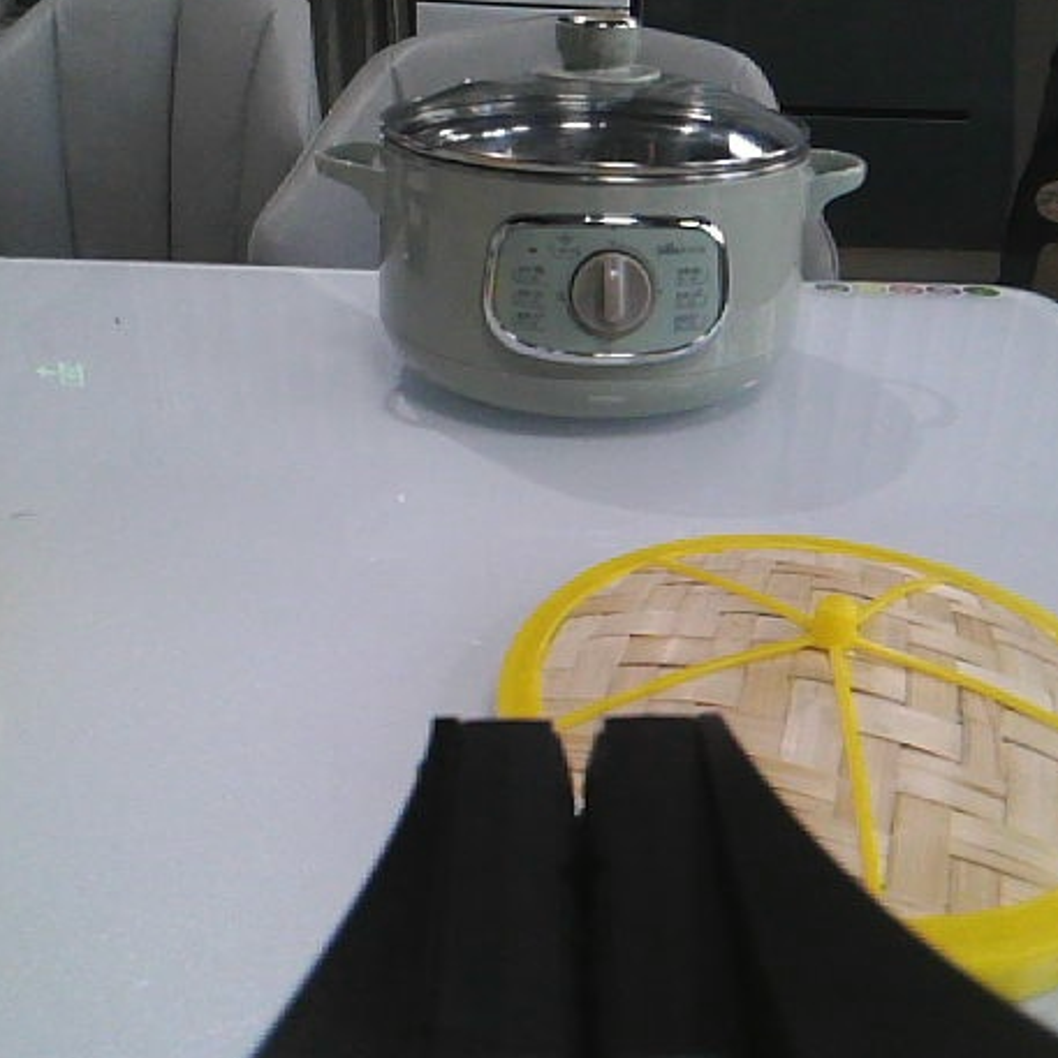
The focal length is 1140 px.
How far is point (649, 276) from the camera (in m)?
0.553
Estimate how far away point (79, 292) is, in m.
0.794
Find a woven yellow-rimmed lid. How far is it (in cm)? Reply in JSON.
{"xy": [968, 753], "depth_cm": 34.2}
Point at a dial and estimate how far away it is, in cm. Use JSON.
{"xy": [612, 295], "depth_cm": 55.1}
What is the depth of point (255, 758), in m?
0.378
